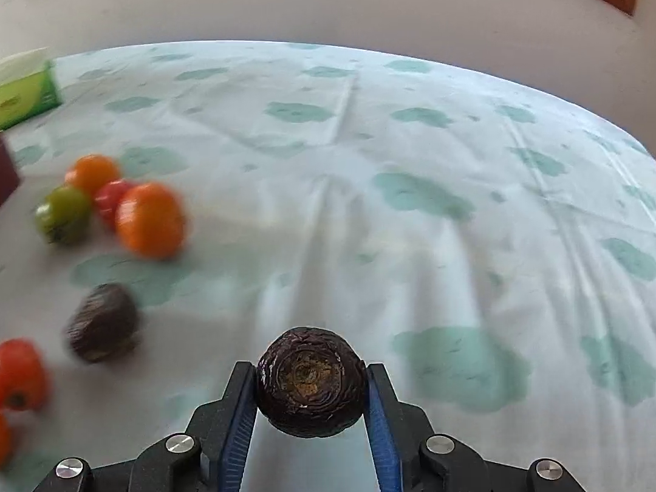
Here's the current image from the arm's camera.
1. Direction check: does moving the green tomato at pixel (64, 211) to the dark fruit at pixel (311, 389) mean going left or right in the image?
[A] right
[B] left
A
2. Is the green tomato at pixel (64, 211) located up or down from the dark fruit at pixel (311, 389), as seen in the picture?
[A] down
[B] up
B
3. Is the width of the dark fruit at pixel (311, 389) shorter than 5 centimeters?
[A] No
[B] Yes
B
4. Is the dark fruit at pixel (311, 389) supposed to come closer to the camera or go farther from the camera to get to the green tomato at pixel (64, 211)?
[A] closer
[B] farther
B
